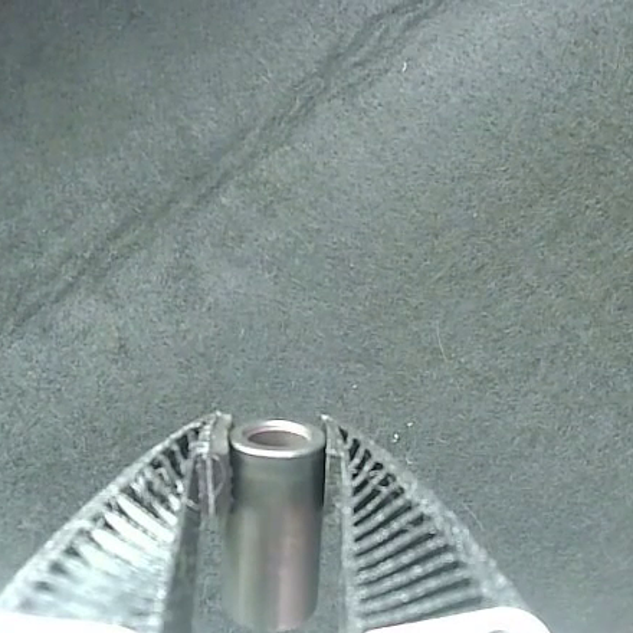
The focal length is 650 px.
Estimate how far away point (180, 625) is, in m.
0.091
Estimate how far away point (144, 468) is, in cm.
11.2
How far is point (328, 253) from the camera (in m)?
0.211
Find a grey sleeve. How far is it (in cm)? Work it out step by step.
Position in the image: (272, 524)
Endpoints: (218, 523), (321, 528)
Apparent size = √((321 - 218)² + (528 - 523)²) = 103 px
Real size ≈ 2.0 cm
Depth = focal length · real size / apparent size = 650 · 2.0 / 103 = 12.6 cm
